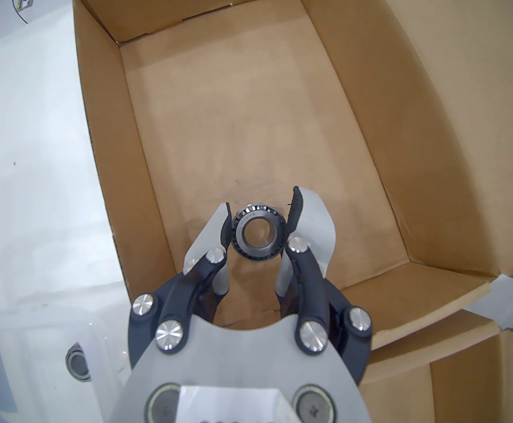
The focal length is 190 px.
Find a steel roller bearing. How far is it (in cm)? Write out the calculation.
Pixel: (251, 251)
Edges: (258, 203), (258, 260)
Apparent size = 260 - 203 = 57 px
Real size: about 3.7 cm
Distance from the camera = focal length * real size / apparent size = 190 * 3.7 / 57 = 12.3 cm
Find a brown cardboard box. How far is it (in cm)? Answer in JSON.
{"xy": [380, 106], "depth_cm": 14.4}
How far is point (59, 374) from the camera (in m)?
0.167
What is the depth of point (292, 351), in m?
0.054
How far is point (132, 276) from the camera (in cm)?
11.1
